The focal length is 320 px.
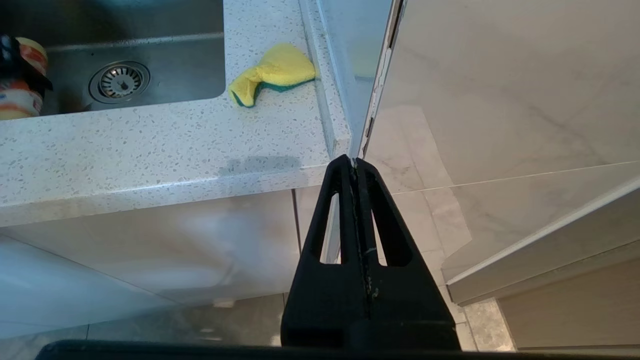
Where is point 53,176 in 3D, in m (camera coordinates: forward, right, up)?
(0.300, -0.256, 0.005)

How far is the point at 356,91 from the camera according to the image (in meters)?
0.26

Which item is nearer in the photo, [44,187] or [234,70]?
[44,187]

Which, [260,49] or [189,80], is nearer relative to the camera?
[260,49]

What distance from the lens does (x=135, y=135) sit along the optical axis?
1.070ft

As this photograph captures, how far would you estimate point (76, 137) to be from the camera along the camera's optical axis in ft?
1.05

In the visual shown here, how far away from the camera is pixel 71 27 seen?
650mm

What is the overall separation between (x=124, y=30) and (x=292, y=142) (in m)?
0.59

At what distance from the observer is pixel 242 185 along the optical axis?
1.047 ft

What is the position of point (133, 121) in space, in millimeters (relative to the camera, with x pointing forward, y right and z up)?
(334, -201, 63)

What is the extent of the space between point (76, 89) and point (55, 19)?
0.484ft

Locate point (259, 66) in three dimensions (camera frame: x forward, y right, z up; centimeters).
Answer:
(34.7, -7.0, 12.4)

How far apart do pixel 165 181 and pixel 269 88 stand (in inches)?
5.91

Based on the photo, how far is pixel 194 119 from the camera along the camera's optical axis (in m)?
0.34

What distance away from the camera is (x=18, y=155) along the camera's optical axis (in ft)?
1.01

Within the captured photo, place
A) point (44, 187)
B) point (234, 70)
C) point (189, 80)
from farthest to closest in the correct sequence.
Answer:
1. point (189, 80)
2. point (234, 70)
3. point (44, 187)

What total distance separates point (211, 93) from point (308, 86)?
0.35 meters

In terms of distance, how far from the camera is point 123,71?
660mm

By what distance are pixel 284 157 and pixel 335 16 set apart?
143 millimetres

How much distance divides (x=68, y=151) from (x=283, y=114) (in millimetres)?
217

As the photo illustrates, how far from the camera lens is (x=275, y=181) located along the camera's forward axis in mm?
324

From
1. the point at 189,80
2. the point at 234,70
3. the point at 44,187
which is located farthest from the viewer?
the point at 189,80

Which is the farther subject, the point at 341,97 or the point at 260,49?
the point at 260,49
